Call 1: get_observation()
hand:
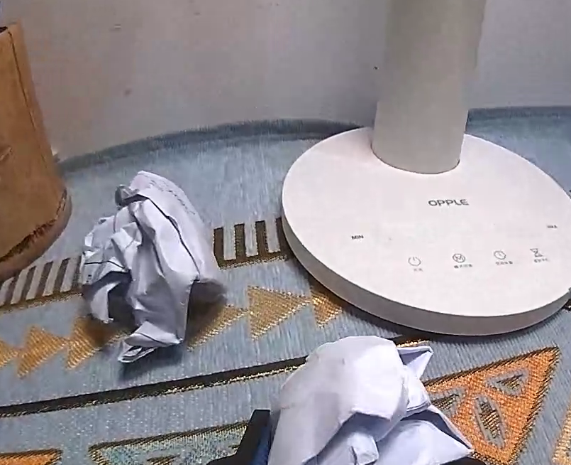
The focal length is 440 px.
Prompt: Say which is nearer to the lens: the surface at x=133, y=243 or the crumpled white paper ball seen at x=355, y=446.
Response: the crumpled white paper ball seen at x=355, y=446

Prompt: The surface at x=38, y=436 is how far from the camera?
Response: 135 mm

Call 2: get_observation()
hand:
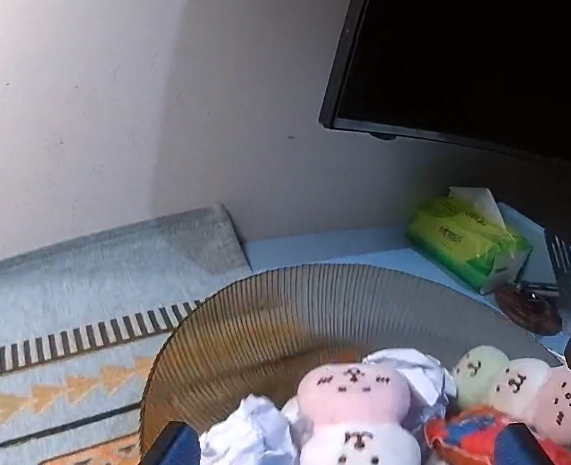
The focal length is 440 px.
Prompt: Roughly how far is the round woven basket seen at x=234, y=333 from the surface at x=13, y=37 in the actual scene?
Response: 272 mm

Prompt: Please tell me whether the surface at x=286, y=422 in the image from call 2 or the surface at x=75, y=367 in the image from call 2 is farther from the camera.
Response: the surface at x=75, y=367 in the image from call 2

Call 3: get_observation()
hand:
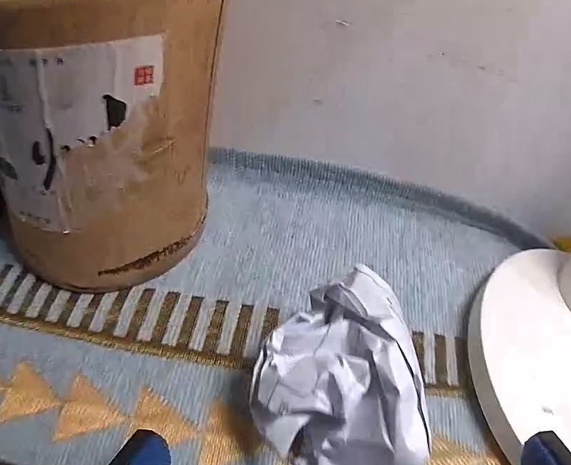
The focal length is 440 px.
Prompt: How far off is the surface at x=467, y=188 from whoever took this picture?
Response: 228 mm

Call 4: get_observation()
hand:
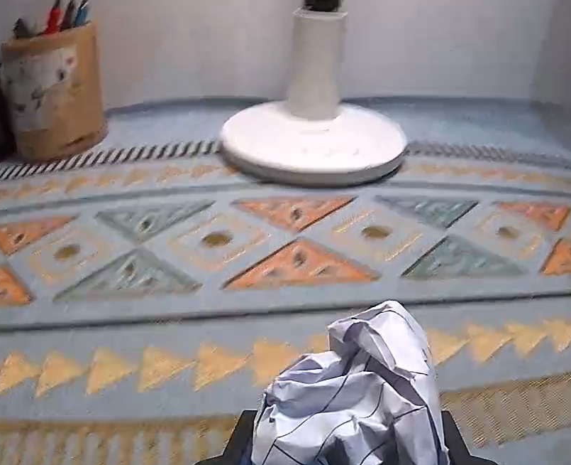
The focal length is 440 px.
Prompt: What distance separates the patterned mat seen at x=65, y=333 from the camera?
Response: 204 mm

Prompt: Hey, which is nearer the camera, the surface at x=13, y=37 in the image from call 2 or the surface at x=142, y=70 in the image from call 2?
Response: the surface at x=13, y=37 in the image from call 2

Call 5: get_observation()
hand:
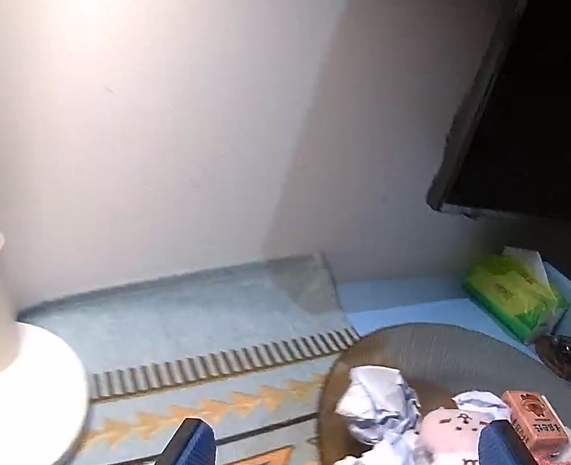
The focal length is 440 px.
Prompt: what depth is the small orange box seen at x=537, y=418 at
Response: 273 mm

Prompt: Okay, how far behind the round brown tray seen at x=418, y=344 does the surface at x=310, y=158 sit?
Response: 56 mm

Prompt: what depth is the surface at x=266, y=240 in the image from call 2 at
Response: 477 mm

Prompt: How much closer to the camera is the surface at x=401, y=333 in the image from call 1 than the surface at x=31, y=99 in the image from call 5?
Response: 110 mm

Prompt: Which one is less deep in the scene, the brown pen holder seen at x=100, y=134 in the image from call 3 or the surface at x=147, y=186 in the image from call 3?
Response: the brown pen holder seen at x=100, y=134 in the image from call 3

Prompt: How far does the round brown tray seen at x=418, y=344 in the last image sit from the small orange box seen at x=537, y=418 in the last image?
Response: 124 mm

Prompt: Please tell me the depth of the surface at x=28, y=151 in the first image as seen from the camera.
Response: 196 mm

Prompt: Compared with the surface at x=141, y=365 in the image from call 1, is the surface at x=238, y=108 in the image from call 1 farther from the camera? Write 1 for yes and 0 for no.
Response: 1

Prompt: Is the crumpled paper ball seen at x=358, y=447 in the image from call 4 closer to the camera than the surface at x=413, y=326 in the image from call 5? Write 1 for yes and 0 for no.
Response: 1

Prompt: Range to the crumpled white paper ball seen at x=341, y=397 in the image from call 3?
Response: 111 mm

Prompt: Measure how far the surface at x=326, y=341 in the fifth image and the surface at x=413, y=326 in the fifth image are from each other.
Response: 105 mm

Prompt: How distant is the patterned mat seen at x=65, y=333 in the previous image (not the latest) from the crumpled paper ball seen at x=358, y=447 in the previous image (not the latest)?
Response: 180 mm

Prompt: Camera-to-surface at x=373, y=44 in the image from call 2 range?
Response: 293 mm

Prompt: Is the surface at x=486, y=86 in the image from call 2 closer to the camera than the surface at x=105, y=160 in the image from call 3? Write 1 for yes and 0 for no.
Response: 0

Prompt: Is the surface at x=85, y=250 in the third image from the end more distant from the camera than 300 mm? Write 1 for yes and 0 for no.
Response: 0

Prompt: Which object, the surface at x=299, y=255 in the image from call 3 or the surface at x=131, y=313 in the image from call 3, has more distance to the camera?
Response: the surface at x=299, y=255 in the image from call 3

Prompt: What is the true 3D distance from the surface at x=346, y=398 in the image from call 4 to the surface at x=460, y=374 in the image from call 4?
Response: 119 mm

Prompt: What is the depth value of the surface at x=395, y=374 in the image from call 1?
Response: 94 mm

